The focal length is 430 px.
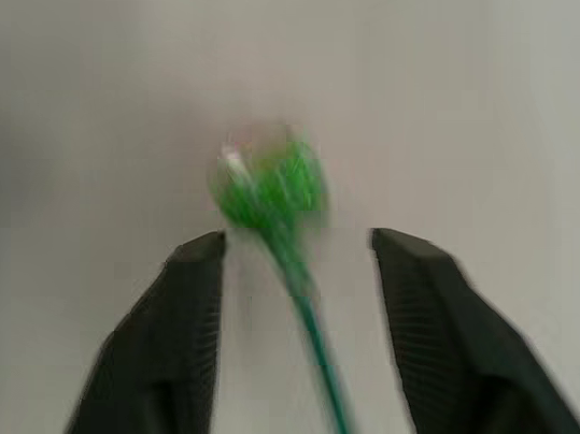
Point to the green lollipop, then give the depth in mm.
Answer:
(269, 185), 96 mm

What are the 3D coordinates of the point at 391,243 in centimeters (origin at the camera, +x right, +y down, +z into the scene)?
(2.1, 0.5, 8.8)

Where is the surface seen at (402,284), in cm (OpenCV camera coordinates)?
(2.1, 1.3, 8.0)

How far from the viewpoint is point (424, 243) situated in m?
0.088

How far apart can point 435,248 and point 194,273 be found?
4.6 centimetres

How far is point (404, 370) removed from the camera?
0.081m

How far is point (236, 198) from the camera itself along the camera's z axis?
0.095 metres

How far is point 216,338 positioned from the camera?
83mm

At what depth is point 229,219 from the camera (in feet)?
0.326

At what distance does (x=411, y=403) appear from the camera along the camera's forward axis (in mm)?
78

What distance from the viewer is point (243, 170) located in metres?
0.097

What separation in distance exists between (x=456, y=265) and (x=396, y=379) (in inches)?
0.98

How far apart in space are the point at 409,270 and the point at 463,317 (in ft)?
0.047

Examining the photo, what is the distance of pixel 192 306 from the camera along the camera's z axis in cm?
6.9
